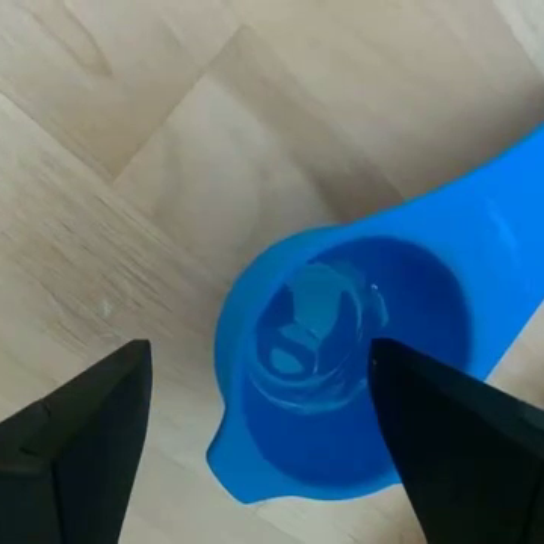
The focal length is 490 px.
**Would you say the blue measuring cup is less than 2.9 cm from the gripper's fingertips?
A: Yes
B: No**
B: No

